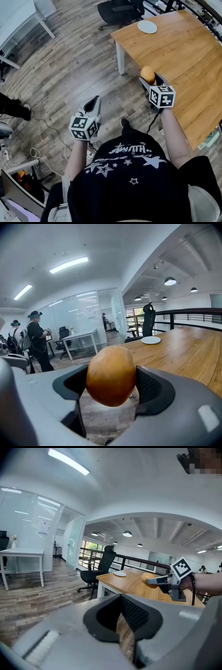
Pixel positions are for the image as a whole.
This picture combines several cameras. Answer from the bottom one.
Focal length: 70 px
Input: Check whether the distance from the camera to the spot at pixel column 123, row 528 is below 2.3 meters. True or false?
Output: False
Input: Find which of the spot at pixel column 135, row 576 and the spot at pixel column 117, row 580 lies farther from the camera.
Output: spot at pixel column 135, row 576
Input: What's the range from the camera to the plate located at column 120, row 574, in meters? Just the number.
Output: 0.734
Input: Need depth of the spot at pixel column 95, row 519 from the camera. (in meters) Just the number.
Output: 2.296
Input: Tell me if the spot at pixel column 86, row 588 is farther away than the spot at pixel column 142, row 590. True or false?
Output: True
